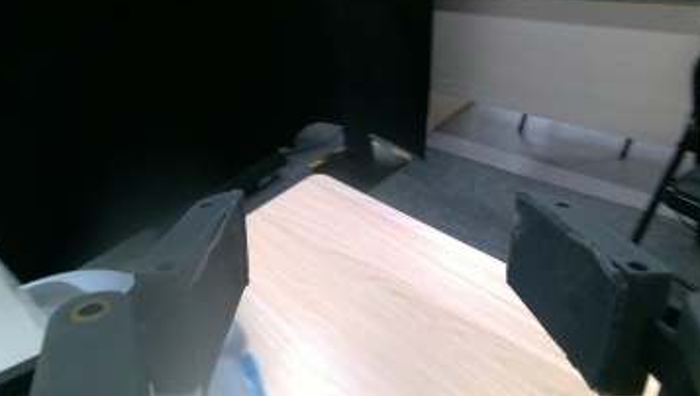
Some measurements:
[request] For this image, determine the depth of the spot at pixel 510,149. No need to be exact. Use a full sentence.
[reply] Judging by eye, the spot at pixel 510,149 is 1.8 m from the camera.
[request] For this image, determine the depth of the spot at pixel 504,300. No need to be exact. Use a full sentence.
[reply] Judging by eye, the spot at pixel 504,300 is 0.5 m from the camera.
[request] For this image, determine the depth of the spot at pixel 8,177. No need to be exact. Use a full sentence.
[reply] Judging by eye, the spot at pixel 8,177 is 1.0 m from the camera.
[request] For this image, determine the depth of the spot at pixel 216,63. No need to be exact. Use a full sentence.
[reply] Judging by eye, the spot at pixel 216,63 is 1.4 m from the camera.
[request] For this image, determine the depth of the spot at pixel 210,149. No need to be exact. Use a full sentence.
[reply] Judging by eye, the spot at pixel 210,149 is 1.5 m from the camera.
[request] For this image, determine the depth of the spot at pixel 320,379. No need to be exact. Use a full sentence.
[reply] Judging by eye, the spot at pixel 320,379 is 0.4 m from the camera.
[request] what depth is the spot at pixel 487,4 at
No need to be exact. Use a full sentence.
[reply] The spot at pixel 487,4 is at a depth of 1.5 m.
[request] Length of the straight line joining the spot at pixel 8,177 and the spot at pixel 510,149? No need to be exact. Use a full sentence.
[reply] A string stretched from the spot at pixel 8,177 to the spot at pixel 510,149 would measure 1.7 m.
